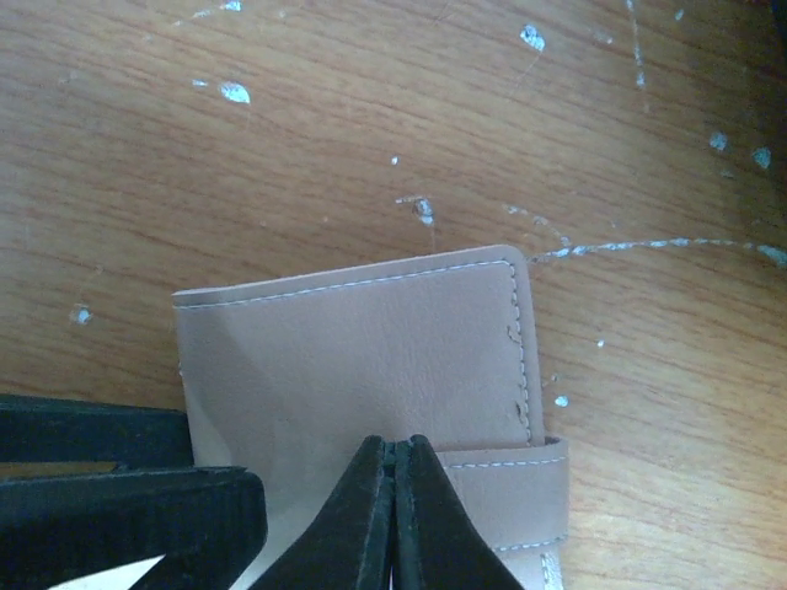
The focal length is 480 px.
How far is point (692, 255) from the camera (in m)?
0.118
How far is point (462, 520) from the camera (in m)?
0.061
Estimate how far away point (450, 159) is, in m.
0.110
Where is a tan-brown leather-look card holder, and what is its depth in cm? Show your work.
Position in the image: (400, 349)
Edge pixels: (201, 464), (542, 414)
Size in pixels = √((542 - 201)² + (464 - 414)²) = 345 px
Real size ≈ 7.3 cm
Depth = focal length · real size / size in pixels = 480 · 7.3 / 345 = 10.2 cm
